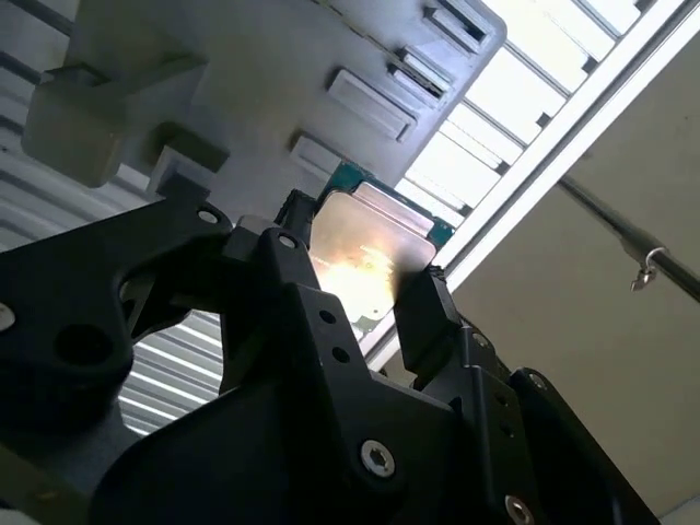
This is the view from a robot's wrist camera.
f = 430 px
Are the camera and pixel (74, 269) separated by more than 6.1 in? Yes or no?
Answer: no
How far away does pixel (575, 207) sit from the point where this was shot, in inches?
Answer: approximately 48.1 in
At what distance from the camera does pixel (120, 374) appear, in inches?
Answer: approximately 2.4 in
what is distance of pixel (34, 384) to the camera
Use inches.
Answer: approximately 2.2 in
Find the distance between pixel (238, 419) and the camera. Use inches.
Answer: approximately 2.6 in
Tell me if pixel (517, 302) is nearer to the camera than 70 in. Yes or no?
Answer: yes
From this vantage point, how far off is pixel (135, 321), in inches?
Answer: approximately 3.4 in
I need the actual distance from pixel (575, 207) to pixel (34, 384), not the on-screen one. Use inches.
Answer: approximately 53.7 in
